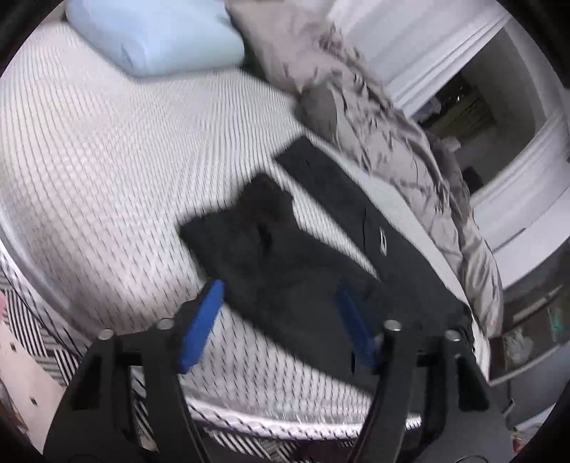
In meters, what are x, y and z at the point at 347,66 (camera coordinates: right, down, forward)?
(0.271, -0.624, 0.668)

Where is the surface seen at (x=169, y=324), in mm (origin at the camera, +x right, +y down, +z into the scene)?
(-45, 42, 77)

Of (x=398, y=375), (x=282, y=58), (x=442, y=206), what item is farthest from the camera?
(x=442, y=206)

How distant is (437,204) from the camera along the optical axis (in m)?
0.74

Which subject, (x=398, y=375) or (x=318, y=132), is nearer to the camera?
(x=398, y=375)

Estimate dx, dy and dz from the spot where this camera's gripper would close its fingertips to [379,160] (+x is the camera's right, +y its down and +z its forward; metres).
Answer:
(0.341, -0.254, 0.534)

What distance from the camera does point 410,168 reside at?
2.325 feet

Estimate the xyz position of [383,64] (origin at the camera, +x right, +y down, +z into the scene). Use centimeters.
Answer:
(114.1, -173.6, 169.1)

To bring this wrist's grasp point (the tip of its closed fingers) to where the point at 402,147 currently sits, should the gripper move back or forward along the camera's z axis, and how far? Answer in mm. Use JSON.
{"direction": "forward", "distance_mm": 566}

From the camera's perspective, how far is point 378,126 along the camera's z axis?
697 millimetres

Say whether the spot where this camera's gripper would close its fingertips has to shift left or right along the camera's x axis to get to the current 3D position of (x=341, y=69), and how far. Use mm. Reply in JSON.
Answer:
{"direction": "right", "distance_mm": 232}

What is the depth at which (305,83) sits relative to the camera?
56.9 centimetres

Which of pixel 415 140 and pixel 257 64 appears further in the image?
pixel 415 140

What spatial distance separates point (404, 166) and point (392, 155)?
0.07 meters

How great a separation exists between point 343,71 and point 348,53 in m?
0.14

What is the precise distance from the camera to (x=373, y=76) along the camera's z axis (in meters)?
0.74

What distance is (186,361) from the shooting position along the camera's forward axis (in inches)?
2.52

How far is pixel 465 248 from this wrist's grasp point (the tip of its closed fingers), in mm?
1014

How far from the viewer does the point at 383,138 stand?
67.2 cm

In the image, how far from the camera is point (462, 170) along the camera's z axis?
82.1 cm

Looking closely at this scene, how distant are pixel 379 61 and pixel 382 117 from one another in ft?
5.73

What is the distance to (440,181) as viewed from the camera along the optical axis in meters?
0.75

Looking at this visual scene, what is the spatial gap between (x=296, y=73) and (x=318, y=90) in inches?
3.58

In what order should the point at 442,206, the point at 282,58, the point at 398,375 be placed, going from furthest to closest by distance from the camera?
1. the point at 442,206
2. the point at 282,58
3. the point at 398,375

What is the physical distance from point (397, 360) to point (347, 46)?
1019 millimetres

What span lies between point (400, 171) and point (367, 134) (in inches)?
8.03
